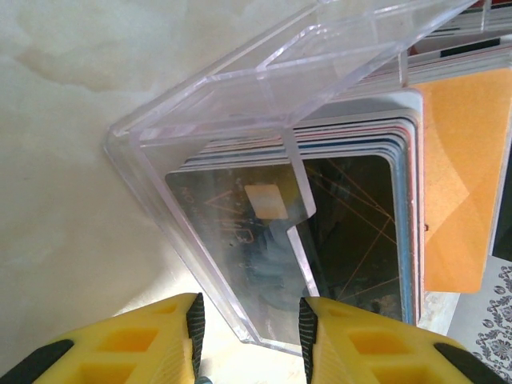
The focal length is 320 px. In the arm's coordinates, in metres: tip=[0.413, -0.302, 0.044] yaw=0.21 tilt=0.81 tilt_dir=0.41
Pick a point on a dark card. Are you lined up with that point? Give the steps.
Dark card: at (352, 232)
Where the gripper would land if it went straight down: (215, 285)
Gap right in the image ~ 0.010 m
Gap up in the image ~ 0.029 m
Image right, in the arm's axes = (cos(yaw), sin(yaw)) = (cos(0.21), sin(0.21)) = (0.978, 0.208)
Image up, in the arm's axes = (-sin(yaw), cos(yaw)) = (-0.208, 0.978)
Move = gap right * image right + gap up * image up = 0.010 * (0.978, 0.208) + 0.029 * (-0.208, 0.978) = (0.004, 0.030) m
Goal = tip + move = (0.413, -0.302) + (0.004, 0.030) = (0.417, -0.272) m
Distance to move = sqrt(0.004**2 + 0.030**2) = 0.030 m
Lined up (within 0.02 m)? 0.030 >= 0.02, so no
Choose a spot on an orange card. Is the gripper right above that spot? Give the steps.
Orange card: at (460, 177)
Where the gripper would land if it went straight down: (215, 285)
Gap right in the image ~ 0.046 m
Gap up in the image ~ 0.039 m
Image right, in the arm's axes = (cos(yaw), sin(yaw)) = (cos(0.21), sin(0.21)) = (0.978, 0.208)
Image up, in the arm's axes = (-sin(yaw), cos(yaw)) = (-0.208, 0.978)
Move = gap right * image right + gap up * image up = 0.046 * (0.978, 0.208) + 0.039 * (-0.208, 0.978) = (0.037, 0.048) m
Goal = tip + move = (0.413, -0.302) + (0.037, 0.048) = (0.450, -0.254) m
Distance to move = sqrt(0.037**2 + 0.048**2) = 0.061 m
Lined up (within 0.02 m)? 0.061 >= 0.02, so no
